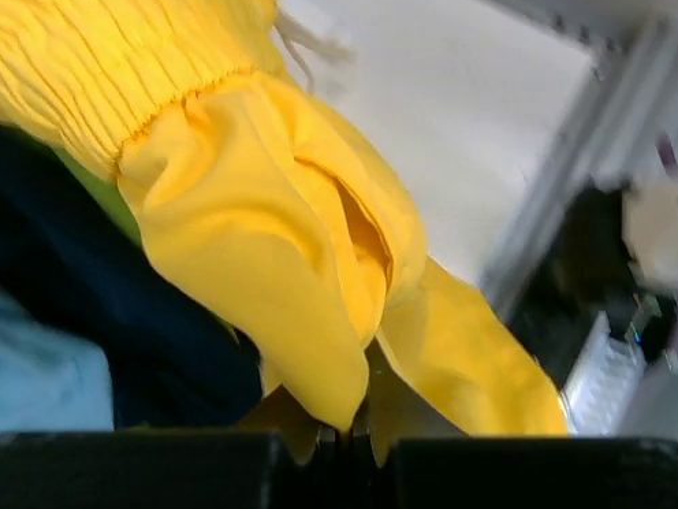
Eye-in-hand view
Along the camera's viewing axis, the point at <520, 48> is 54 cm out.
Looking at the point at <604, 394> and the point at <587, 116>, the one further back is the point at <587, 116>.
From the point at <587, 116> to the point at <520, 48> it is 10 cm.
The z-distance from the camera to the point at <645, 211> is 31 cm.
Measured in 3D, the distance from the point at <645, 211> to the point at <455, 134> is 24 cm.
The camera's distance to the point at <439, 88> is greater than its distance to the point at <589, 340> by 8 cm.
